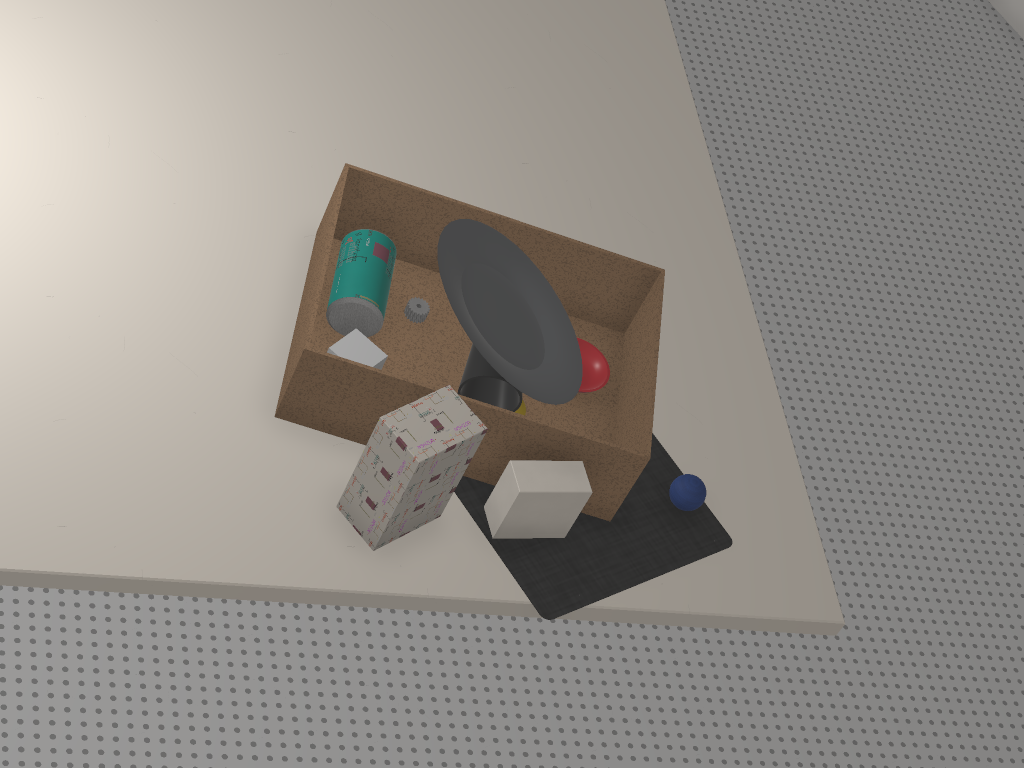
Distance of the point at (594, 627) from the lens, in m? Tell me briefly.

The point at (594, 627) appears at a camera distance of 3.51 meters.

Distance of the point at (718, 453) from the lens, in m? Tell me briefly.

The point at (718, 453) appears at a camera distance of 2.80 meters.

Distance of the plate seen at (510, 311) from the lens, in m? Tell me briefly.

The plate seen at (510, 311) appears at a camera distance of 2.69 meters.

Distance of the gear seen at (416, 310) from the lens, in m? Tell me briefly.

The gear seen at (416, 310) appears at a camera distance of 2.75 meters.

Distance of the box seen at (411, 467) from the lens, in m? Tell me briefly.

The box seen at (411, 467) appears at a camera distance of 2.43 meters.

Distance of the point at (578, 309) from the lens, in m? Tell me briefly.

The point at (578, 309) appears at a camera distance of 2.85 meters.

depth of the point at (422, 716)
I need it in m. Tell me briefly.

Seen from the camera, the point at (422, 716) lies at a depth of 3.30 meters.

